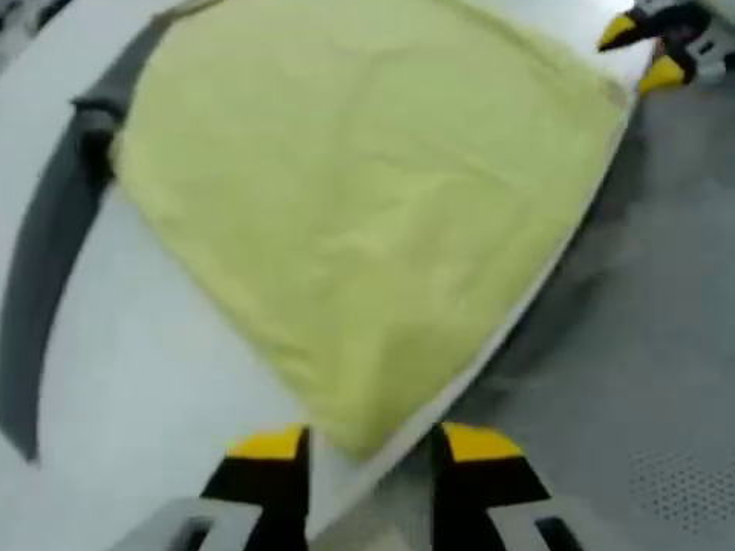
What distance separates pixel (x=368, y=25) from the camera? 0.205 m.
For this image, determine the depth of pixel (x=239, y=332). 0.152 m.
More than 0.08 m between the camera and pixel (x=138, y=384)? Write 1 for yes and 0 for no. 1
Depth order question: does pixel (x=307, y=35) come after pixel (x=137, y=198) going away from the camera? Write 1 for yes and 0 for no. 1
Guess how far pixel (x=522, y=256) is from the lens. 0.162 m.
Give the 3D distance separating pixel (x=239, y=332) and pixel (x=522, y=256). 0.153 m.
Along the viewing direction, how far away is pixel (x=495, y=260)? 0.161 m.
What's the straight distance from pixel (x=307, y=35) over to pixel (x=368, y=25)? 0.049 m.
